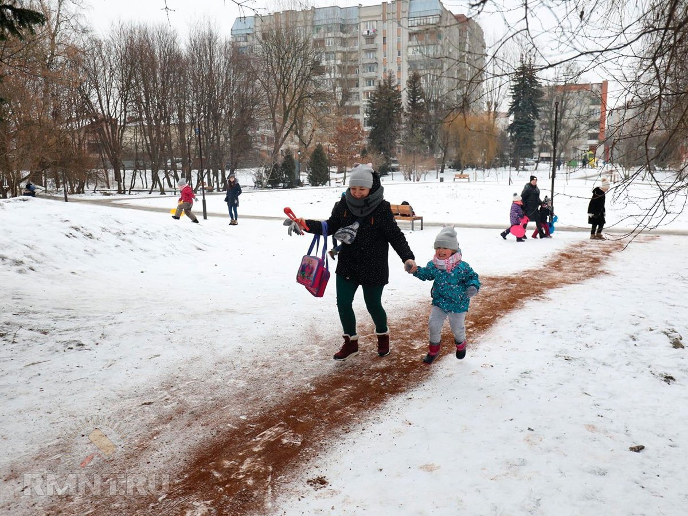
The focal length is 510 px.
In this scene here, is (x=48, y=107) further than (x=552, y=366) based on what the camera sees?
Yes

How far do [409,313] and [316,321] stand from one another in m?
1.29

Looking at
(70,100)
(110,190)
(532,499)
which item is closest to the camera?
(532,499)

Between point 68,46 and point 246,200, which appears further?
point 246,200

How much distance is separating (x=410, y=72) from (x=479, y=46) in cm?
7245

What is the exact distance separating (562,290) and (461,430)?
16.3 feet

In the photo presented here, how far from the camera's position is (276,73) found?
41.5 metres

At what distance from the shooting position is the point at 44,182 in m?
33.4

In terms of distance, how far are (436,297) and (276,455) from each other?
216 centimetres

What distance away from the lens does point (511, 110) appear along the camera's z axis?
39406mm

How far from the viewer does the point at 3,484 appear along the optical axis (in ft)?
10.0

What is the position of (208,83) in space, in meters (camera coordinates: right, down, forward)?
(-9.94, -12.79, 37.53)

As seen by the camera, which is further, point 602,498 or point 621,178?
point 621,178

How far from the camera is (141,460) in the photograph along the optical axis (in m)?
3.35

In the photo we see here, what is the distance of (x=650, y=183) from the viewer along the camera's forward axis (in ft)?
16.7

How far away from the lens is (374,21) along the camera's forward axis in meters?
70.5

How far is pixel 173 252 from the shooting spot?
430 inches

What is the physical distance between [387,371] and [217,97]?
123ft

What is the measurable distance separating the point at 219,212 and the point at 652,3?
67.6ft

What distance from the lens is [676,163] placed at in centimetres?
567

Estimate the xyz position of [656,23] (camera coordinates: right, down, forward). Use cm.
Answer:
(255, -191, 417)

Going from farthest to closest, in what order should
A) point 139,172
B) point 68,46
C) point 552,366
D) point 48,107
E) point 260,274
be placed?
point 139,172 > point 48,107 > point 68,46 > point 260,274 > point 552,366

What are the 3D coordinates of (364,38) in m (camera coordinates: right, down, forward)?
(2.95, -31.82, 74.31)
